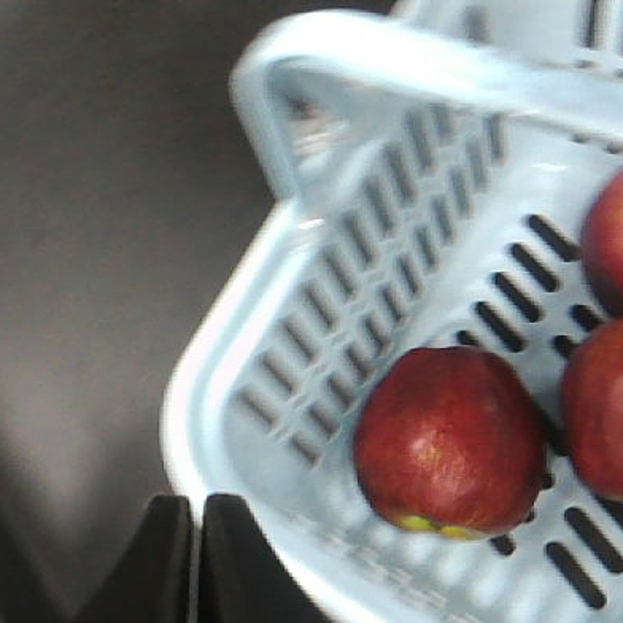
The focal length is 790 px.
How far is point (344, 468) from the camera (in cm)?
38.3
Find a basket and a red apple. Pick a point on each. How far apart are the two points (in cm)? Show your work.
Basket: at (437, 159), depth ≈ 33.7 cm
Red apple: at (447, 437), depth ≈ 33.2 cm
Offset across the image ≈ 11.7 cm
Depth offset = 33.7 - 33.2 = 0.5 cm
Straight-line distance = √(offset across the image² + depth offset²) = √(11.7² + 0.5²) = 11.7 cm
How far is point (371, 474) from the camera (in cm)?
35.0
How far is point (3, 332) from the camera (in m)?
0.516
